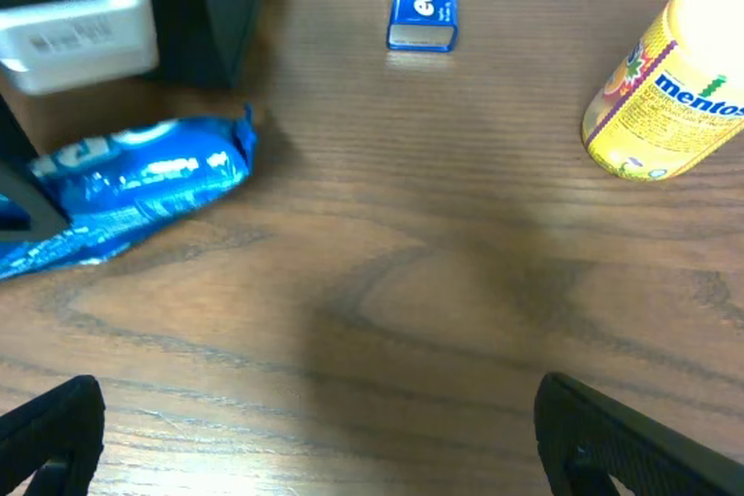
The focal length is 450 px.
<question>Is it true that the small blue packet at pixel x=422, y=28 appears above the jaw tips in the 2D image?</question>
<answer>Yes.</answer>
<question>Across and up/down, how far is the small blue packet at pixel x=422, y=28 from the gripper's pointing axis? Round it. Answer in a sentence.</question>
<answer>The alignment correction needed for the small blue packet at pixel x=422, y=28 in the end effector's frame is 6 centimeters to the right and 8 centimeters up.</answer>
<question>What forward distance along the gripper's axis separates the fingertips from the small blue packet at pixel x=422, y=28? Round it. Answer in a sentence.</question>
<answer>Moving straight along its axis, the tool tip reaches the level of the small blue packet at pixel x=422, y=28 after 21 centimeters.</answer>
